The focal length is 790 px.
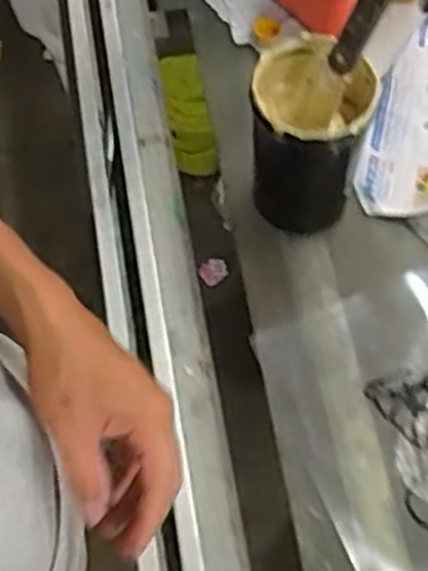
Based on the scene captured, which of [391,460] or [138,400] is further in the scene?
[391,460]

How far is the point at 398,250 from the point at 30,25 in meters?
1.099

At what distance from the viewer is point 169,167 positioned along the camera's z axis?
0.773 meters

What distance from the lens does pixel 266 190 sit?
739 mm

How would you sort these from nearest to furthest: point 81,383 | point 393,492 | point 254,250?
point 81,383
point 393,492
point 254,250

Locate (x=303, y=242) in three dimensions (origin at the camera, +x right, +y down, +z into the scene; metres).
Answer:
(0.083, -0.039, 0.728)

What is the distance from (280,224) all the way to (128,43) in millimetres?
257

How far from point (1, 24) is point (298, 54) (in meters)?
1.153

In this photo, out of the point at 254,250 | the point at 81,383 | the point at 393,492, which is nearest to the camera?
the point at 81,383

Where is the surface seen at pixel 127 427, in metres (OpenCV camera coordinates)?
(-0.049, 0.081, 0.453)

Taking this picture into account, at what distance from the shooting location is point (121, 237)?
28.88 inches

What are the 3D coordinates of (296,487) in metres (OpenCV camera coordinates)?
(0.068, 0.166, 0.650)

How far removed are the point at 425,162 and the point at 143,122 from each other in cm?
28.0

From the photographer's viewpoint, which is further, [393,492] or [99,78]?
[99,78]

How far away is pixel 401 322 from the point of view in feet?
2.283

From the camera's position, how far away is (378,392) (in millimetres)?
675

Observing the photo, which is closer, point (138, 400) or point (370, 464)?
point (138, 400)

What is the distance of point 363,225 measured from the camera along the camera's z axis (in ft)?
2.430

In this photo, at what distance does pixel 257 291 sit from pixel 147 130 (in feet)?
0.655

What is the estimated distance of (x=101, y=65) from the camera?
0.796 metres

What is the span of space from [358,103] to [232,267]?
2.803 ft

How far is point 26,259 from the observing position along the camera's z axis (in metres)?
0.475

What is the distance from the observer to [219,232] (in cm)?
153.3
